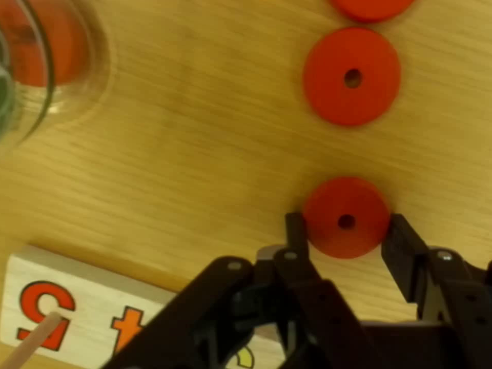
Operator: Which object, the numbered peg board or the small red-orange round disc at (64, 29), has more distance to the camera? Tell me briefly.
Robot: The numbered peg board, by depth.
Operator: width check, the orange circle at (351, 58) vs 2 in: is it wider
Robot: no
Operator: Compute the norm of the vector from the small red-orange round disc at (64, 29) to the orange circle at (351, 58). (Unit: inches) Answer in a sentence.
Robot: They're about 4.2 in apart.
Operator: If I'm looking through this camera, how far away is the orange circle at (351, 58)? (Unit: inches) Answer in a sentence.
Robot: It's 5.5 in away.
